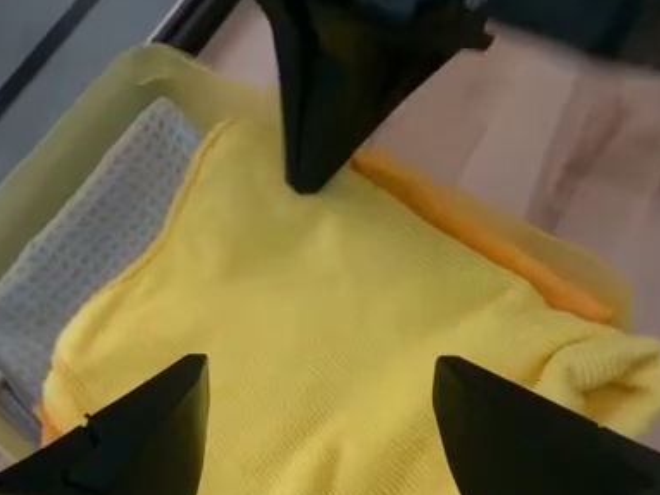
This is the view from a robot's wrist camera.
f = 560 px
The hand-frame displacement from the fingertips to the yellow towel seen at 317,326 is 0.3 inches right, 1.3 inches down and 3.8 inches forward.
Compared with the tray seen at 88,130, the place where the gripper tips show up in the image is lower.
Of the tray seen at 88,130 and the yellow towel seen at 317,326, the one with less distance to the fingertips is the yellow towel.
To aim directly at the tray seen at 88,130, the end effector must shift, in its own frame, up.
